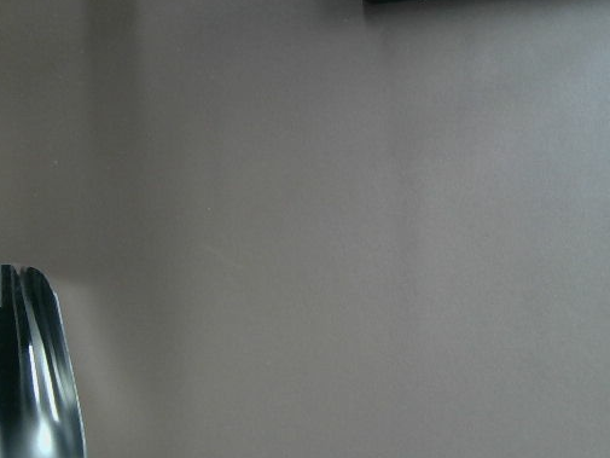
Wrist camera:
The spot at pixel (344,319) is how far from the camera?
Close to 290 millimetres.
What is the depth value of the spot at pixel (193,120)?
The camera is 283 millimetres from the spot at pixel (193,120).
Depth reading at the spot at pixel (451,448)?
The spot at pixel (451,448) sits about 295 millimetres away.
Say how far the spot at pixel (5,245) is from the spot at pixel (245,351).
About 131 millimetres apart.
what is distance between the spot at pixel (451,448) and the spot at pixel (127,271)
Roughly 194 millimetres.
